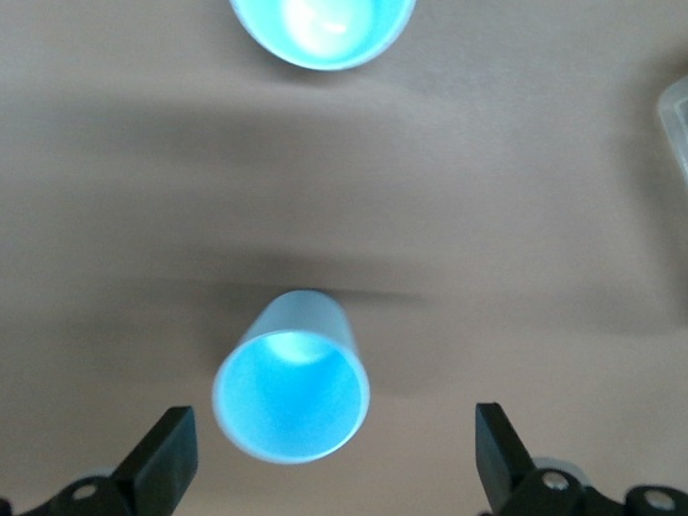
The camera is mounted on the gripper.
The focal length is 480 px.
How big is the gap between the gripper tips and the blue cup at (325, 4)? Distance is 21.5 cm.
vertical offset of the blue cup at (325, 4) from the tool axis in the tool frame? Move 17.7 cm up.
